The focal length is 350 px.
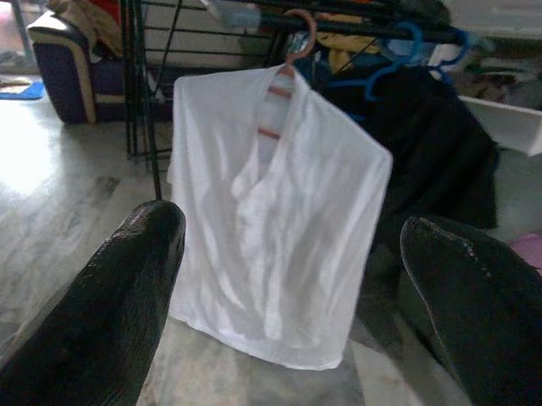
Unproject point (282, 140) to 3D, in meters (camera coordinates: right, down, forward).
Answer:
(0.010, -0.102, 0.572)

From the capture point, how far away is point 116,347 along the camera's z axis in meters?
0.061

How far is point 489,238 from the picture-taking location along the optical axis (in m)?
0.080

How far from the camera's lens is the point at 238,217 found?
0.664 m

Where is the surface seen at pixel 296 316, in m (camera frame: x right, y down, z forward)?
(0.045, 0.252, 0.758)

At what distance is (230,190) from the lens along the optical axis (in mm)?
652

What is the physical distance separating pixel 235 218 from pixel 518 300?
62.3 cm

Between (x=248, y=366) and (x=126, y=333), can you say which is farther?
(x=248, y=366)

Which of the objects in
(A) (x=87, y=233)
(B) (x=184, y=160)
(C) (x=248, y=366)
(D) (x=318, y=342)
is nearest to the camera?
(B) (x=184, y=160)

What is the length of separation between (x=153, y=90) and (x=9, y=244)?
726 mm

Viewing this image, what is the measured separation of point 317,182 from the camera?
1.958 feet

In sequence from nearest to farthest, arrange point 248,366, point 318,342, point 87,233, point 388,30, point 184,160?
1. point 388,30
2. point 184,160
3. point 318,342
4. point 248,366
5. point 87,233

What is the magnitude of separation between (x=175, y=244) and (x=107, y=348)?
0.115ft

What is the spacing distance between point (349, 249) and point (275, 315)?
0.255m

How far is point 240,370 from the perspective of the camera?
91.9 centimetres

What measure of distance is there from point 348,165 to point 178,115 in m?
0.314

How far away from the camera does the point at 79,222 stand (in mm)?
1290

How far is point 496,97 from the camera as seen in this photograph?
92.9 cm

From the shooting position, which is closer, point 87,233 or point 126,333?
point 126,333

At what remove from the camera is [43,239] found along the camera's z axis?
1195 millimetres

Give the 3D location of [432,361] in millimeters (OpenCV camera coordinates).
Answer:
(466, 477, 1029)

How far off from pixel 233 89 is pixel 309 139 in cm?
14.9

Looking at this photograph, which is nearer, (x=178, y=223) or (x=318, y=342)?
(x=178, y=223)
